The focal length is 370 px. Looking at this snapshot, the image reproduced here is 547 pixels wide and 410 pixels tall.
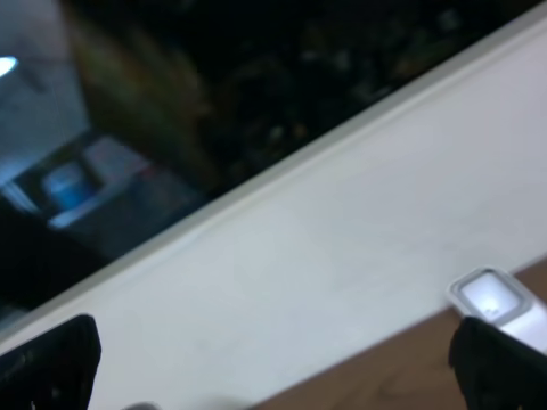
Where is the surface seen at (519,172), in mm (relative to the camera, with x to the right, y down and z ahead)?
(393, -52, 588)

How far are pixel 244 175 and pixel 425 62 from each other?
32.9 centimetres

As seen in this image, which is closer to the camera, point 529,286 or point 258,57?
point 258,57

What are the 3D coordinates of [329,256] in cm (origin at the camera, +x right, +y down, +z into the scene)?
(9.4, 8.7, 62.1)

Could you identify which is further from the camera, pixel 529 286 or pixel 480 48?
pixel 529 286

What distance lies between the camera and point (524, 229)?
2.034 ft

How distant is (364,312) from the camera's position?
65.7cm

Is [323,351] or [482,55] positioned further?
[323,351]

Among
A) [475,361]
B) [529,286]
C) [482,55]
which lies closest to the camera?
[475,361]

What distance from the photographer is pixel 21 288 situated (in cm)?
65.9

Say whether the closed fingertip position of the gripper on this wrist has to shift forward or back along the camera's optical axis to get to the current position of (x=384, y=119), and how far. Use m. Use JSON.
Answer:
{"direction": "forward", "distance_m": 0.461}

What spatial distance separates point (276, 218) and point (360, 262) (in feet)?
0.540

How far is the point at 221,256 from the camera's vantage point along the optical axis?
24.21 inches

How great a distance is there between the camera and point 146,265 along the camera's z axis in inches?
24.25

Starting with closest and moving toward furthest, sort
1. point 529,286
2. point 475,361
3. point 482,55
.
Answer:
point 475,361 < point 482,55 < point 529,286

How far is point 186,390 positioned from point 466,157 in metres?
0.643

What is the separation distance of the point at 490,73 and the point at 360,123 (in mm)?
200

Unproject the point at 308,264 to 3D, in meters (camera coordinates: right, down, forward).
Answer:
(0.058, 0.101, 0.624)

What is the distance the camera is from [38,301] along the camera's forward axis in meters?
0.668

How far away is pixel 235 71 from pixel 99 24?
7.97 inches

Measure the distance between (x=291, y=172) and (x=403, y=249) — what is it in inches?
9.23

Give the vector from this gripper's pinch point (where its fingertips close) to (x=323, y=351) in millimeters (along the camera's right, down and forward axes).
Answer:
(92, 236, 584)

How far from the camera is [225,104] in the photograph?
0.570m

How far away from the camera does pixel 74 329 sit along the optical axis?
88 mm

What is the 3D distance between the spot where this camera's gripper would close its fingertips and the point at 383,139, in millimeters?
516

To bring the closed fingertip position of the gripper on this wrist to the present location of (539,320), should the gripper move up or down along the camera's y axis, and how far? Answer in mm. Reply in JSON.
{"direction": "down", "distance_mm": 121}

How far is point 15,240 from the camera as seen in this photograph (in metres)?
0.630
